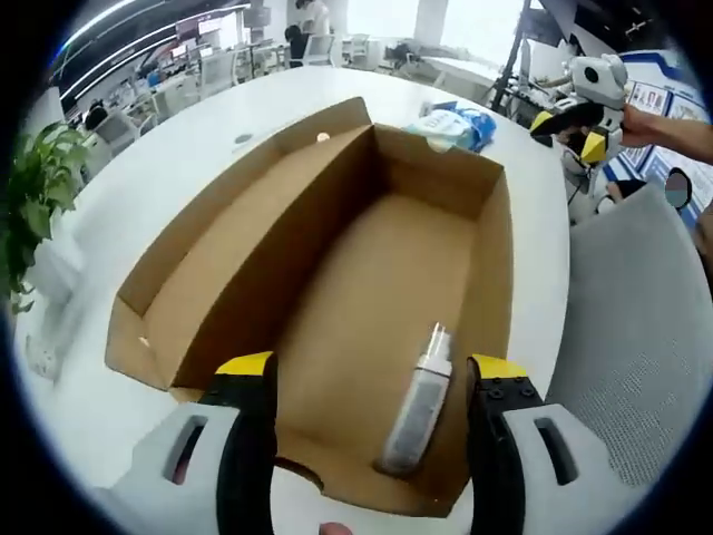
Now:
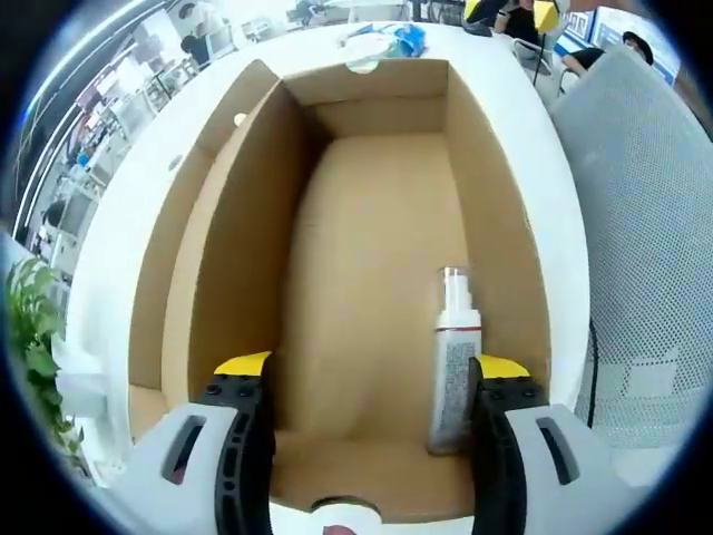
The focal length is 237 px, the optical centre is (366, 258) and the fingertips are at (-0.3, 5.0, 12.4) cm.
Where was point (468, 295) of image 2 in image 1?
[447, 349]
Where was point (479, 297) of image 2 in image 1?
[455, 353]
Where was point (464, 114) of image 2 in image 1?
[496, 215]
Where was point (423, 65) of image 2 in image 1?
[484, 163]
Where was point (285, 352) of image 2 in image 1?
[280, 351]
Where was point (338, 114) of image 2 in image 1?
[402, 173]
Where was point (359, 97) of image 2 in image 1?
[424, 167]
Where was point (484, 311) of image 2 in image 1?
[455, 365]
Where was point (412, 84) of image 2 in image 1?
[468, 175]
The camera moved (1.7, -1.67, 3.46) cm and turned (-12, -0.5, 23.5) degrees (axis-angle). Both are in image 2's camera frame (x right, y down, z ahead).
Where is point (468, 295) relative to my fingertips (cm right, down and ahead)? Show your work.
Same point in image 1: (447, 349)
Lens distortion: too large to triangulate
Estimated depth ≈ 13.9 cm
Right of the camera ≈ 6.5 cm
Down from the camera ≈ 2.4 cm
Offset = (right, down, depth) − fingertips = (6.5, 2.4, 13.9) − (-0.3, 5.0, 12.4) = (6.8, -2.6, 1.5) cm
Between the fingers? no
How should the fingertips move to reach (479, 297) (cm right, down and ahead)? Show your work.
Same point in image 1: (455, 353)
Lens distortion: too large to triangulate
Estimated depth ≈ 14.7 cm
Right of the camera ≈ 7.7 cm
Down from the camera ≈ 2.6 cm
Offset = (right, down, depth) − fingertips = (7.7, 2.6, 14.7) − (-0.3, 5.0, 12.4) = (8.0, -2.4, 2.3) cm
Between the fingers? no
